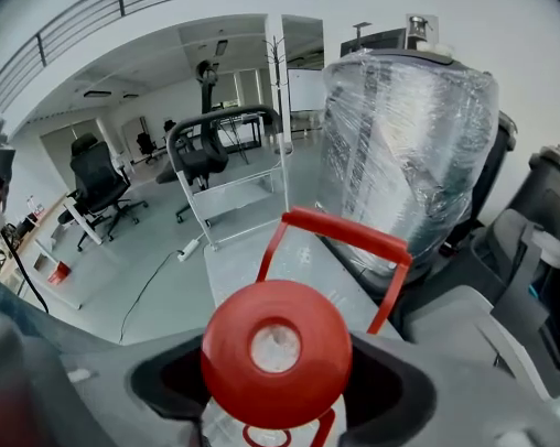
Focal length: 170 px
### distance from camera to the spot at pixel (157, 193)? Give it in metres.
roughly 2.214 metres

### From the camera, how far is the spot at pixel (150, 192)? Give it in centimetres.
roughly 229.8 centimetres

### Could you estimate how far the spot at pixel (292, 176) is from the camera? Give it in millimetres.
roughly 2051 millimetres

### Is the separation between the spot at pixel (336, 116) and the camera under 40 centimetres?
nope

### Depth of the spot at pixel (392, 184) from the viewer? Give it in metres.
roughly 0.510 metres

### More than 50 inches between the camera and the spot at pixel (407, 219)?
nope

